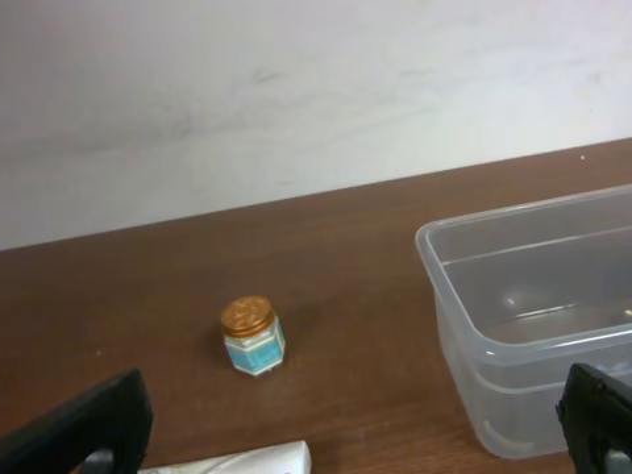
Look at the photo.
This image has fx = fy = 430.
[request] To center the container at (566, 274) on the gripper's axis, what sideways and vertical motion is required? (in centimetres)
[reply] Move the gripper 16.2 cm right and 10.0 cm down.
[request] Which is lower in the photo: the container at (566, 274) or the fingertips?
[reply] In the photo, the fingertips appear lower than the container at (566, 274).
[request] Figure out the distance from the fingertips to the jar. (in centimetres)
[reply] I estimate 23.7 cm.
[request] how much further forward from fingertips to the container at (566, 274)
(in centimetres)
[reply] 21.7 cm from the fingertips.
